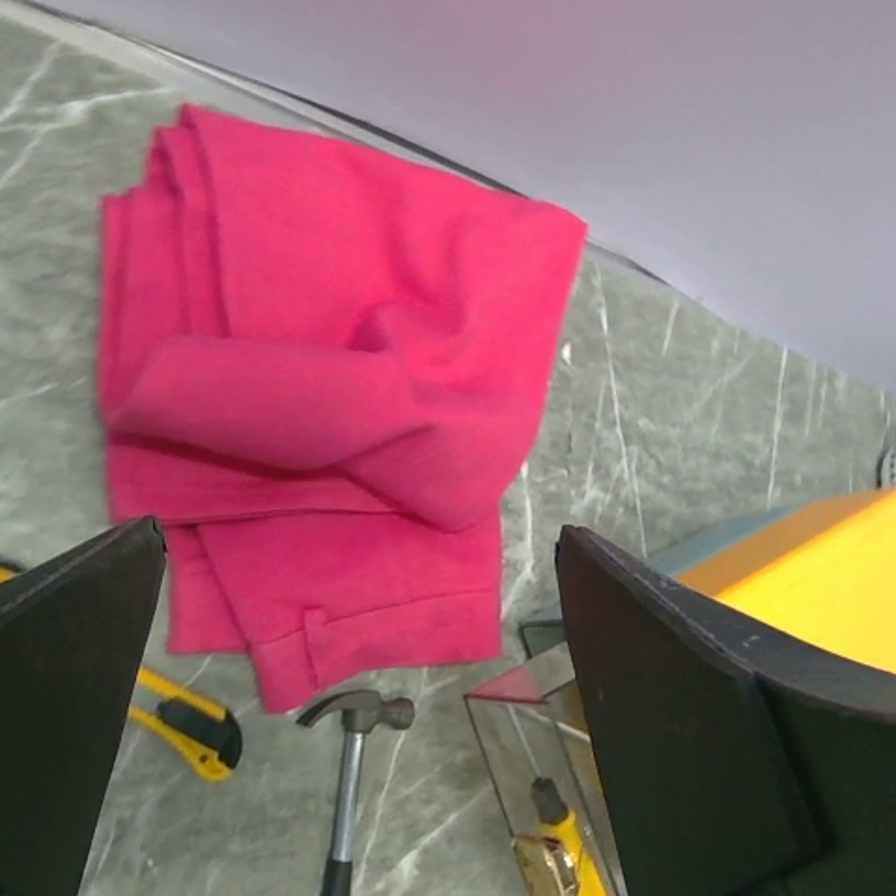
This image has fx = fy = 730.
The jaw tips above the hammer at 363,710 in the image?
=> Yes.
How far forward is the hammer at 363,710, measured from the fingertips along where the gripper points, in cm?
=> 6.5 cm or so.
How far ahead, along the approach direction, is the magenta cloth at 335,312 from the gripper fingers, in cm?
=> 26.2 cm along the approach axis.
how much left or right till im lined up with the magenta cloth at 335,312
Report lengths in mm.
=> Something like 29 mm to the left.
